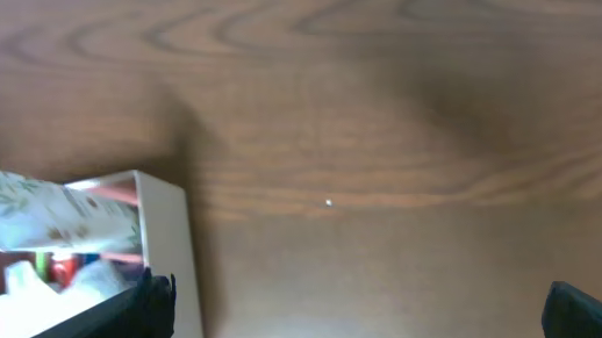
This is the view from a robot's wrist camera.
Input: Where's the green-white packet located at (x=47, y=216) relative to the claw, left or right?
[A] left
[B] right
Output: A
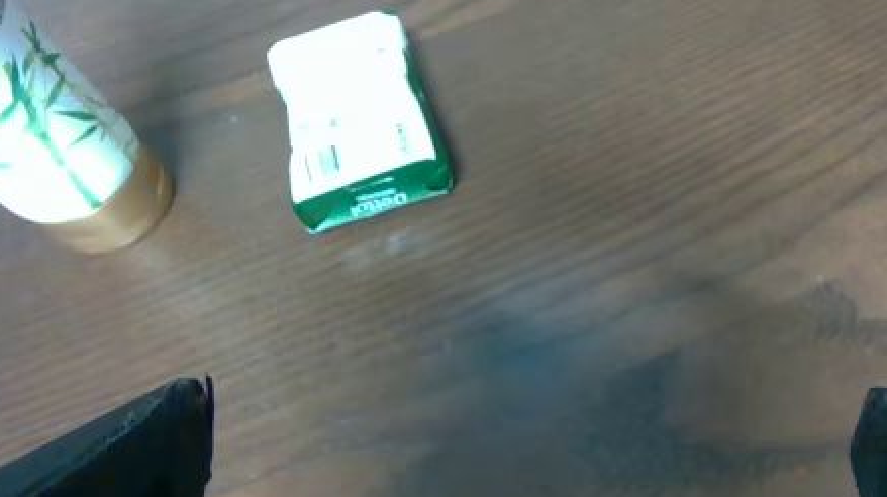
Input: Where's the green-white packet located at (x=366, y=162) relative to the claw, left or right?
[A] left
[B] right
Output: A
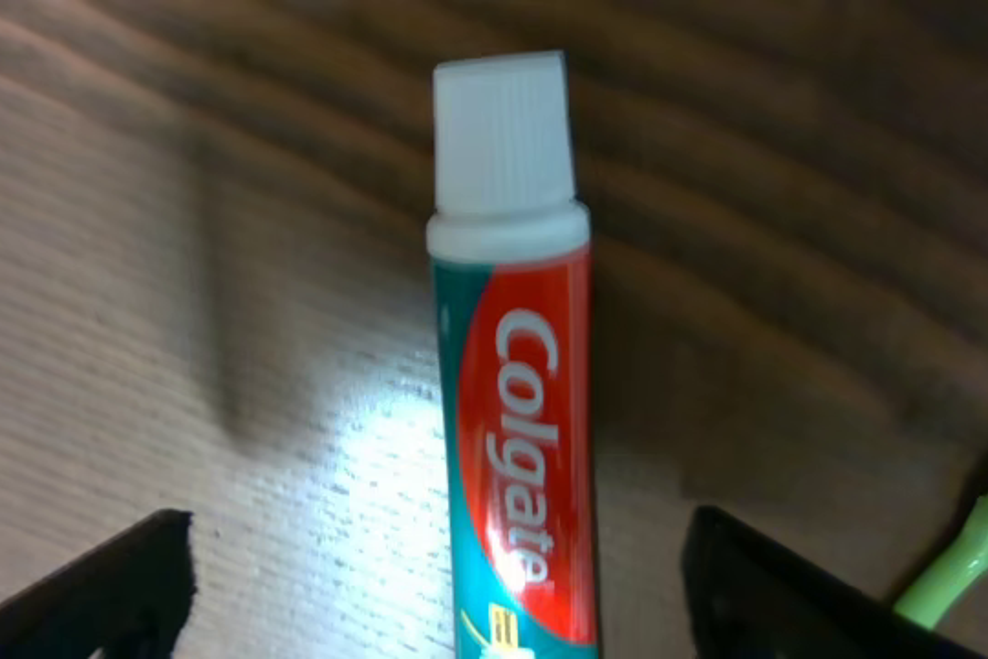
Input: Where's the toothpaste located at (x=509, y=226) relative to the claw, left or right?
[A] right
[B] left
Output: A
